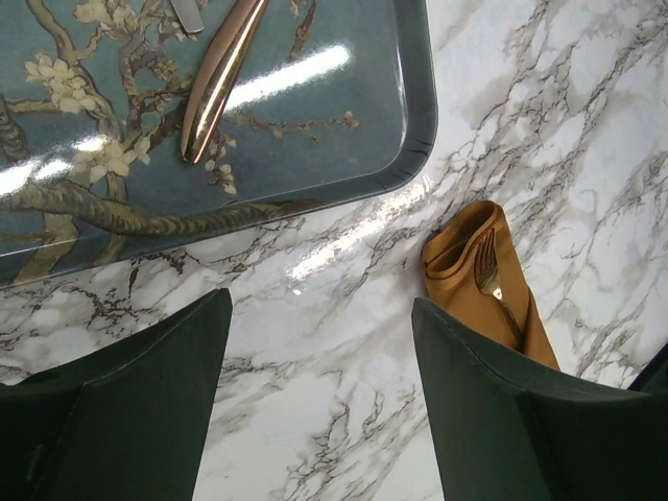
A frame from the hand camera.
Question: Are the gripper fingertips closer than 7.4 cm to the slim copper-gold utensil at 228,47? Answer in JSON.
Answer: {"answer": false}

Question: how far sideways is the fork at 485,266 from the tool tip
Report lengths in cm. Round it. Answer in JSON. Use signs: + is right.
Answer: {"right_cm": 11}

Question: Suppose you drive the end effector forward by 22 cm. Would you still come up short of the fork at 485,266? Answer in JSON.
Answer: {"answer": false}

